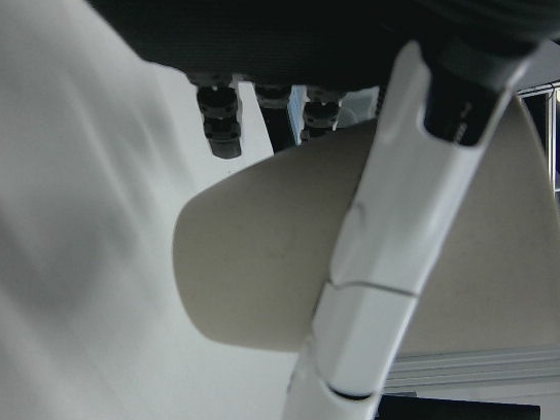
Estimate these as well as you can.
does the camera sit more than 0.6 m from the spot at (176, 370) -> No.
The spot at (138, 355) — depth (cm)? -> The camera is 23.0 cm from the spot at (138, 355).
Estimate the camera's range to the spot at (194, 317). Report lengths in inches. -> Roughly 5.3 in from the viewpoint.
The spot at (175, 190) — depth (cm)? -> Close to 29.8 cm.
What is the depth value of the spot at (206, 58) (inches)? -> It's about 3.7 in away.
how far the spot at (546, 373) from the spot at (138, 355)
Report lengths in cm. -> Close to 61.7 cm.
